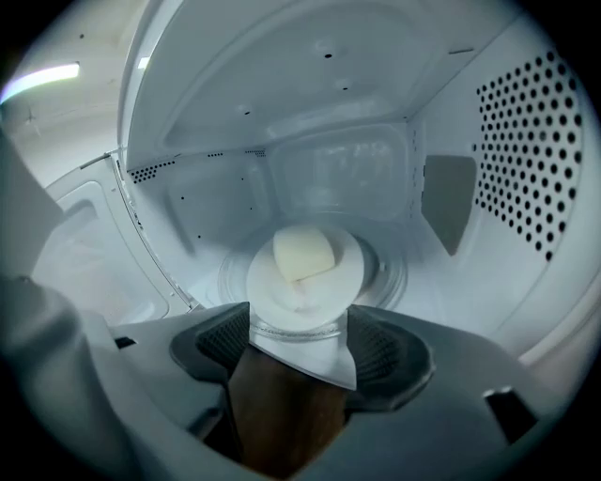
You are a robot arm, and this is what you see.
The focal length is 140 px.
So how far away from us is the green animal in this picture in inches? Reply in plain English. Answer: The camera can't see the green animal from here.
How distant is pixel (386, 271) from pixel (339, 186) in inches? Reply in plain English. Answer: ~7.2 in
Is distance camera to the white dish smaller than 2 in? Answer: nope
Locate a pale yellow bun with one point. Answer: (303, 251)
